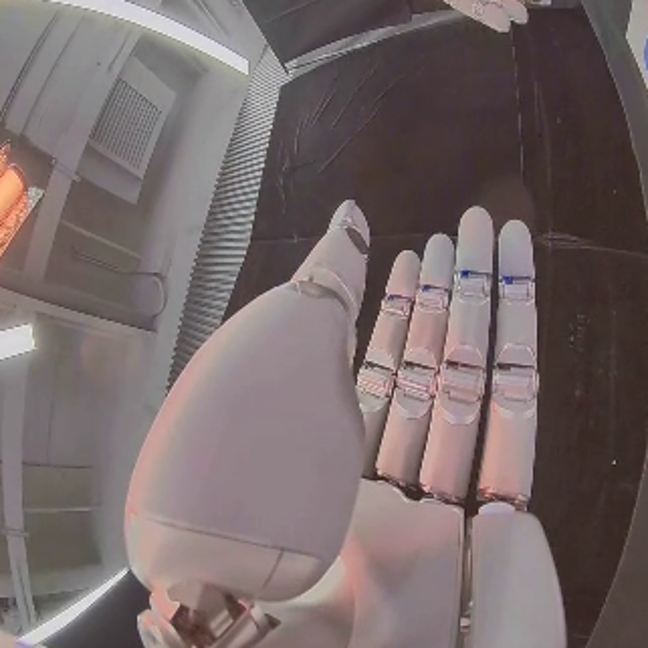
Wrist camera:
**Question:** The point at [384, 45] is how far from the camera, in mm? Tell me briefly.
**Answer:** The distance between the lens and the point at [384, 45] is 959mm.

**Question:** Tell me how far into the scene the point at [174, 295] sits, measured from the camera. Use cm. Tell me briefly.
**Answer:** In this image, the depth of the point at [174, 295] is roughly 149.1cm.

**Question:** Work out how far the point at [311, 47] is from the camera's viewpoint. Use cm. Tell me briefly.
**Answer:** The distance from the camera to the point at [311, 47] is 111.6cm.

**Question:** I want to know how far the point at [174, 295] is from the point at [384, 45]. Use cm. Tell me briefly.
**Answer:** The distance from the point at [174, 295] to the point at [384, 45] is 154.7cm.

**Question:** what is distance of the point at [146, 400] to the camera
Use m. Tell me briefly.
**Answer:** Seen from the camera, the point at [146, 400] lies at a depth of 1.451m.

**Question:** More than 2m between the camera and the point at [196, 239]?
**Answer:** no

